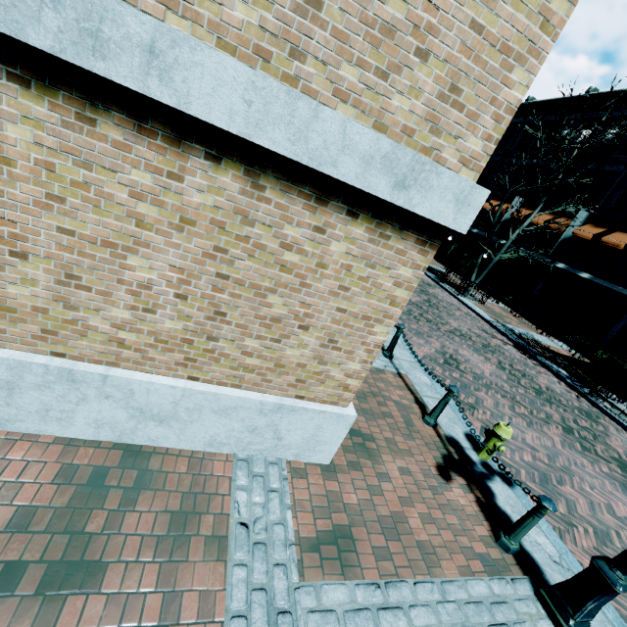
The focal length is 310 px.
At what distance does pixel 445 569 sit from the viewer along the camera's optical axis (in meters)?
3.39

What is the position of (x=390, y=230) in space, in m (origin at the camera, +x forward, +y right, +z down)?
(2.77, 0.68, -0.73)

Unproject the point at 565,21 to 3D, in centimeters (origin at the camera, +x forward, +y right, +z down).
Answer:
(224, 180, -209)

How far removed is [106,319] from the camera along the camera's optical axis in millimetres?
2705

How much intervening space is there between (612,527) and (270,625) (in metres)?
6.22

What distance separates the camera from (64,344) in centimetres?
274

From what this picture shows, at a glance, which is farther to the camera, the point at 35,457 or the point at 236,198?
the point at 35,457

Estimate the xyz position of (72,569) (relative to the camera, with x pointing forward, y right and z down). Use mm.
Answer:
(2312, -1774, 1890)

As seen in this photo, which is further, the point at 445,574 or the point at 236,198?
the point at 445,574

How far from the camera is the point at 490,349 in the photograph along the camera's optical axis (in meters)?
11.6

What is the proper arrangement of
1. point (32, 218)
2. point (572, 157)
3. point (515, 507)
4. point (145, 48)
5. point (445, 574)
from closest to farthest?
point (145, 48) < point (32, 218) < point (445, 574) < point (515, 507) < point (572, 157)

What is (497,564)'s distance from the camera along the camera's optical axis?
12.1 feet

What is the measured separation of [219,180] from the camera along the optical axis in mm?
2344

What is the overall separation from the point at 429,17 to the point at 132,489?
4455mm

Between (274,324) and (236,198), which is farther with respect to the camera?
(274,324)

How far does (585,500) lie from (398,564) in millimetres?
4785

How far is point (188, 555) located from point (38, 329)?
2290 mm

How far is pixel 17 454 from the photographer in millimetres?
2809

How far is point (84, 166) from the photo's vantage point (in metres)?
2.16

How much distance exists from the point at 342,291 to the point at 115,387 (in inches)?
90.8

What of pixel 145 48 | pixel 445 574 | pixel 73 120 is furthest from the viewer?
pixel 445 574

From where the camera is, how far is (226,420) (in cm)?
337

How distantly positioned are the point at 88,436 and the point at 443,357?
8.49 meters
